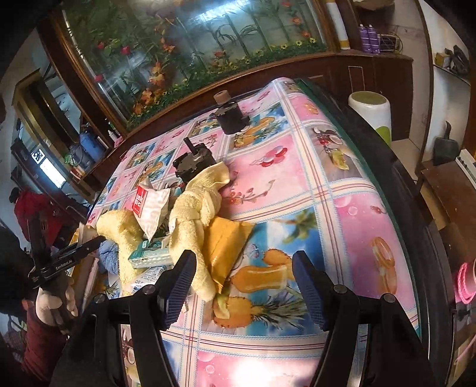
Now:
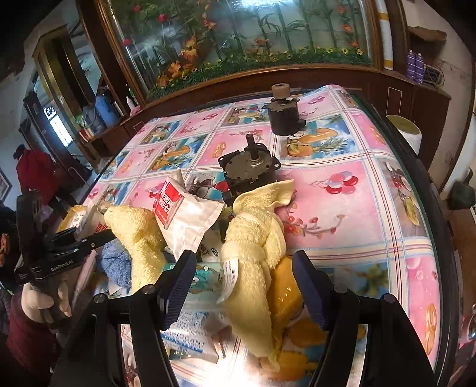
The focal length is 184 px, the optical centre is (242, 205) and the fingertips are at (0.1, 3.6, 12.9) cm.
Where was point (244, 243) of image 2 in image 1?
[180, 208]
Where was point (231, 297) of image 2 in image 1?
[172, 246]
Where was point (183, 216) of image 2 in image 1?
[148, 204]
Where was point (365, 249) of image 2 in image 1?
[292, 201]
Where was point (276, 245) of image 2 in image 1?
[205, 207]
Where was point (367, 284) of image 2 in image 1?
[297, 229]
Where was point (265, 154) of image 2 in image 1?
[204, 149]
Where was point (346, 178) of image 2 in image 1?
[278, 151]
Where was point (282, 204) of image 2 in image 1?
[223, 183]
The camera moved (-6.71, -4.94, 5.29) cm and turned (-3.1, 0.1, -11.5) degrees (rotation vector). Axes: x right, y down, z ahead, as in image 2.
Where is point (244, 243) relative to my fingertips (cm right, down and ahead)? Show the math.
In image 1: (180, 208)
Lens distortion: small
Without the rotation = (180, 208) rotated by (3.1, -0.1, 11.5) degrees = (181, 186)
Disparity in x = 181 - 244 = -63 px
Pixels from centre = 181 - 242 = -61 px
Depth = (focal length * move right - pixels from centre * move ahead) / disparity = (184 * (-6.71) - (-61) * 5.29) / (-63) = (-1234.64 - (-322.69)) / (-63) = -911.95 / (-63) = 14.5 cm
Right of the camera = (x - centre x) * depth / focal length = (244 - 242) * 14.5 / 184 = 0.2 cm
Down from the camera = (y - centre y) * depth / focal length = (243 - 205) * 14.5 / 184 = 3.0 cm
Offset = (right, down, depth) - fingertips = (0.2, 3.0, 14.5) - (0.1, 3.6, 12.9) = (0.1, -0.6, 1.6) cm
Between the fingers? no
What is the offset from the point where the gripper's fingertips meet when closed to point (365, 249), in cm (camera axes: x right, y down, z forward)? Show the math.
In image 1: (292, 201)
Lens distortion: too large to triangulate
Depth ~ 15.2 cm
Right of the camera ~ 12.5 cm
Down from the camera ~ 4.5 cm
Offset = (right, down, depth) - fingertips = (12.5, 4.5, 15.2) - (0.1, 3.6, 12.9) = (12.4, 0.9, 2.3) cm
Between the fingers? no
